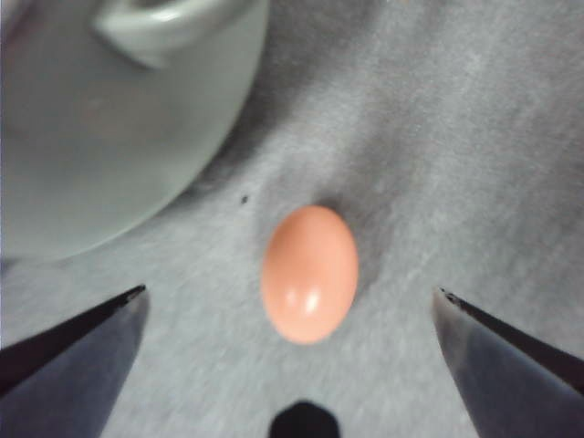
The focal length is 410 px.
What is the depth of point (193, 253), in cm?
21.6
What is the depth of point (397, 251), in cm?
20.1
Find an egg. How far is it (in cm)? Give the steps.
Location: (309, 273)
Endpoints: (309, 205), (309, 343)
Span in the image = 343 - 205 = 138 px
True span ~ 6.0 cm
Depth = focal length * true span / span in the image = 410 * 6.0 / 138 = 17.8 cm
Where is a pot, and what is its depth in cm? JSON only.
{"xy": [109, 119], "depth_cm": 12.1}
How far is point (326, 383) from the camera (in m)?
0.202
